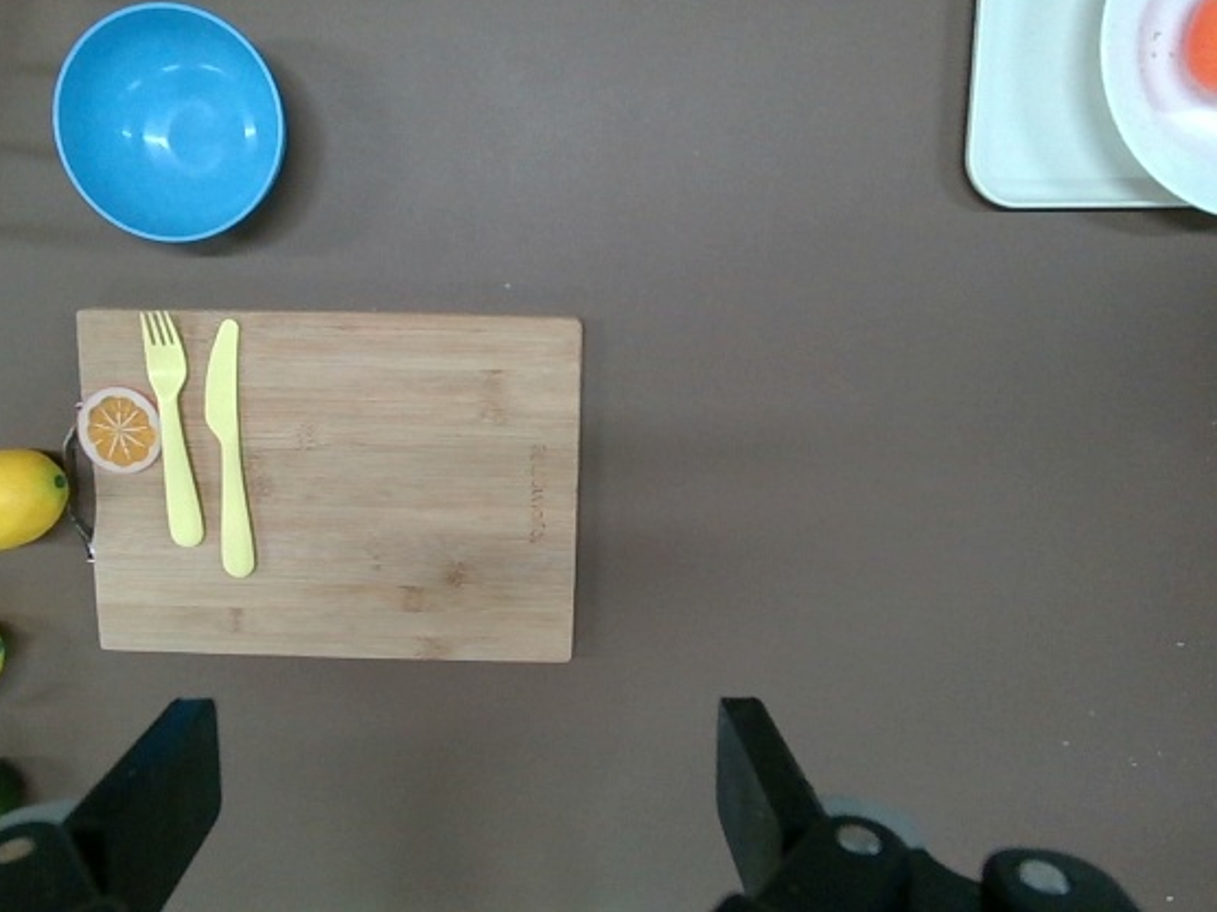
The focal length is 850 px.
the cutting board real width (inches) = 9
length (the cutting board) (inches) = 13
the cutting board range from camera (inches) = 22
